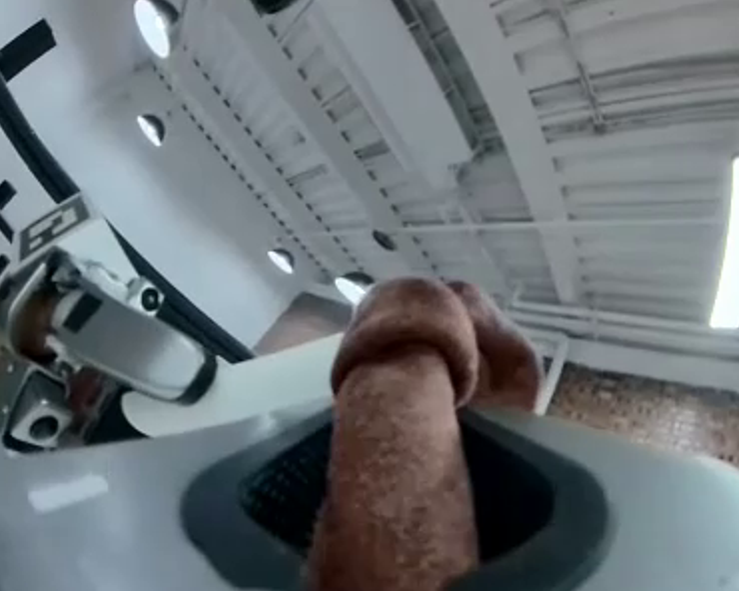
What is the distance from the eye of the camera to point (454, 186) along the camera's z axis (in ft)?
6.957

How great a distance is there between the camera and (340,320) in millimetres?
5326

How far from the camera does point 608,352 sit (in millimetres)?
2274

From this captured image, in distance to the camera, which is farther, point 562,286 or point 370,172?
point 370,172

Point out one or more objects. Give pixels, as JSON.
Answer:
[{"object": "cloth", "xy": [398, 486]}]

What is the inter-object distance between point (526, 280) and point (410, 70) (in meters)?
2.294

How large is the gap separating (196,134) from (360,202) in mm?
4338

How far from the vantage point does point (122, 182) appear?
4.448 metres

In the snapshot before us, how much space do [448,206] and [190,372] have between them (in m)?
2.533

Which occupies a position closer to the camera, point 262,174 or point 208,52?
point 208,52

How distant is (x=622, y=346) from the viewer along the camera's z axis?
221.5cm

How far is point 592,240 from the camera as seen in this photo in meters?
2.016

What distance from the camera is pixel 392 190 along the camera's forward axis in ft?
10.429

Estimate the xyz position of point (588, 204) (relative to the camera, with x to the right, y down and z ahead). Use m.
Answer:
(1.608, -0.637, 1.818)

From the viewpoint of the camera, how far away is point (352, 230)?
430.5 centimetres

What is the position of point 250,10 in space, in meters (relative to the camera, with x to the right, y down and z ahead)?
(-1.226, -2.675, 2.068)

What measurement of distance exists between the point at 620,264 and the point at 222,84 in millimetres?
5160

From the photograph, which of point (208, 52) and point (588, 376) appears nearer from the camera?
point (588, 376)
